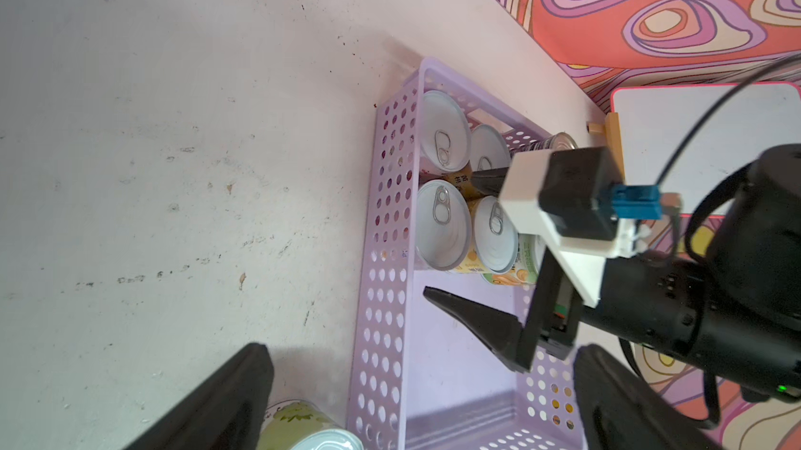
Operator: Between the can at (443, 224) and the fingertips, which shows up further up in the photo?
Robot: In the photo, the can at (443, 224) appears further up.
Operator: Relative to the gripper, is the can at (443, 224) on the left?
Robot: no
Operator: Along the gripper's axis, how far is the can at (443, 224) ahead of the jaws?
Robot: It's 17.5cm.
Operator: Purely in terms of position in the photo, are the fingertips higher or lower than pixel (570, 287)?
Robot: The fingertips are lower in the photo.
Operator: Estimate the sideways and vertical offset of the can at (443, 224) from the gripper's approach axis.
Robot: It's 1.9cm right and 7.2cm down in the gripper's frame.
